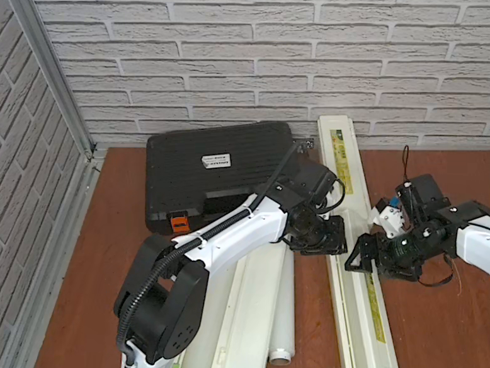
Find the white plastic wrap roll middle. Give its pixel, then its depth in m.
(283, 345), 0.848 m
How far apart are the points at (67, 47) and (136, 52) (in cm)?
15.6
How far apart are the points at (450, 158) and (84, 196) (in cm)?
96.2
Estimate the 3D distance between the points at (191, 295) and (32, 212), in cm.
67.8
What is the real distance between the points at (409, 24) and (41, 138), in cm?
86.8
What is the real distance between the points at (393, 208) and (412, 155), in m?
0.44
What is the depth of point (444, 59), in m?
1.07
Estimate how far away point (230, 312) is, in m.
0.86
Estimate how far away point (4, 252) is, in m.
0.91
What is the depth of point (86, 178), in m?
1.20
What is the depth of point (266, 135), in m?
1.18
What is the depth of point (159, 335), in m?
0.53
